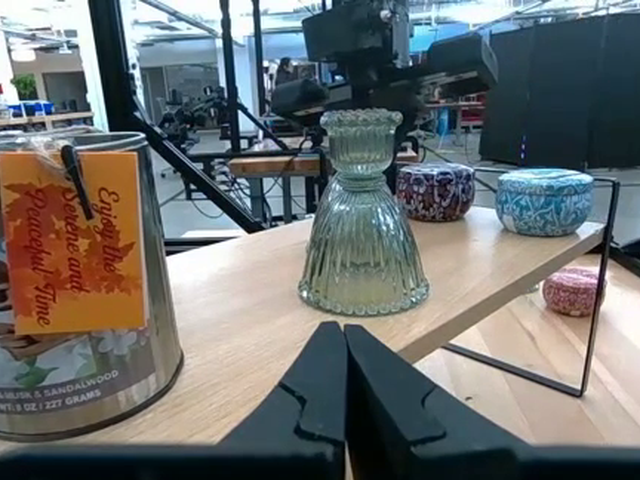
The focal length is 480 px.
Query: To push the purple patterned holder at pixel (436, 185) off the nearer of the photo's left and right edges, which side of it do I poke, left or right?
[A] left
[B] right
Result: A
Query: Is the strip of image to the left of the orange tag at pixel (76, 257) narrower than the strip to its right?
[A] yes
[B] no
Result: A
